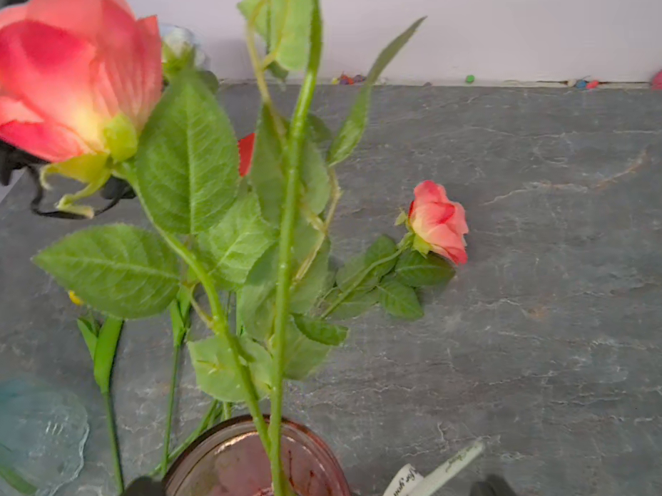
Q: Am I right that the small coral rose is wider than 5 in?
A: No.
